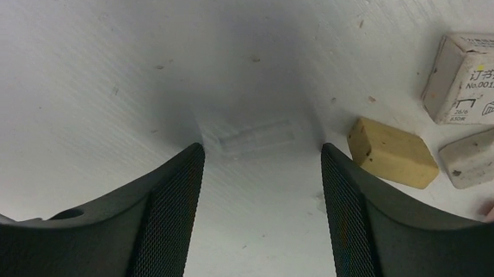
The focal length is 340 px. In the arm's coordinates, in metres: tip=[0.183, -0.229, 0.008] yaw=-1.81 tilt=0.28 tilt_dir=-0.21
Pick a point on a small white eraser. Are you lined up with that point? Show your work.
Small white eraser: at (485, 156)
Where the gripper would land: (257, 157)
Offset right in the picture ≈ 0.097 m
Offset up in the picture ≈ 0.010 m
Picture right, in the arm's axes = (cos(yaw), sin(yaw)) = (cos(-1.81), sin(-1.81)) = (-0.237, -0.972)
Picture up, in the arm's axes = (-sin(yaw), cos(yaw)) = (0.972, -0.237)
Move = offset right × picture right + offset up × picture up = 0.097 × (-0.237, -0.972) + 0.010 × (0.972, -0.237) = (-0.013, -0.097) m
Goal = tip + move = (0.183, -0.229) + (-0.013, -0.097) = (0.170, -0.326) m
Length of the move = √((-0.013)² + (-0.097)²) = 0.098 m
Lined up (within 0.02 m)? 0.098 ≥ 0.02, so no
